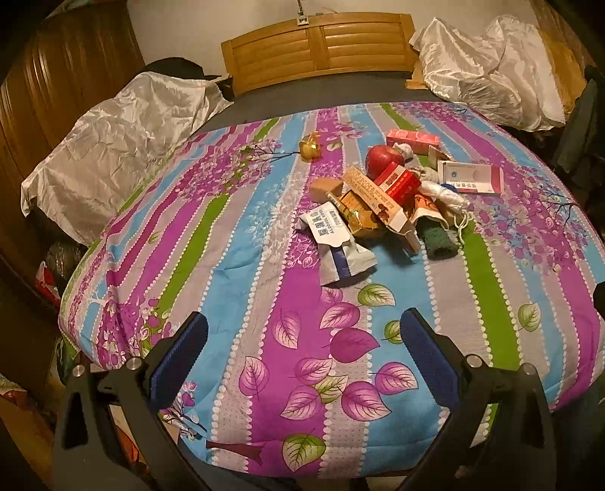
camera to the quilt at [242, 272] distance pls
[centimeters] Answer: 32.7
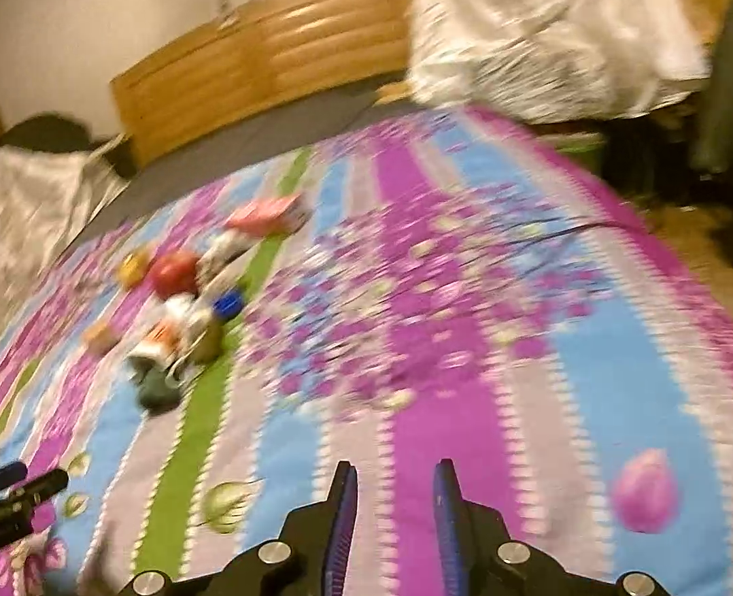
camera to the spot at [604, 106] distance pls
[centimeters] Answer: 99.1
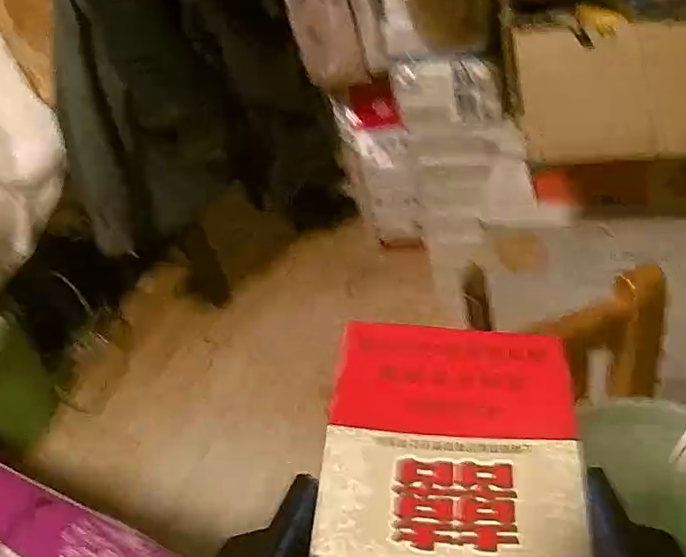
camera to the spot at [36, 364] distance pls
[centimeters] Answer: 123.6
